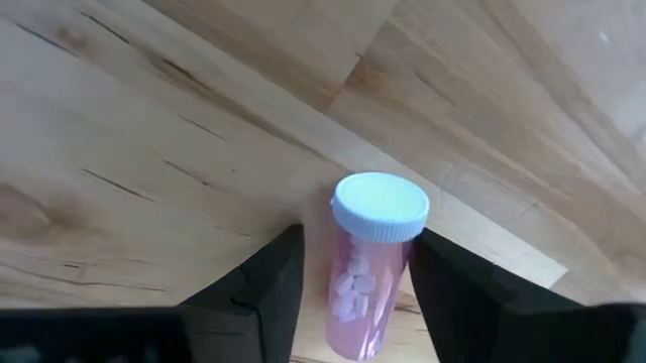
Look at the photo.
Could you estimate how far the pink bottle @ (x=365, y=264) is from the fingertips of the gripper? ~2.0 centimeters
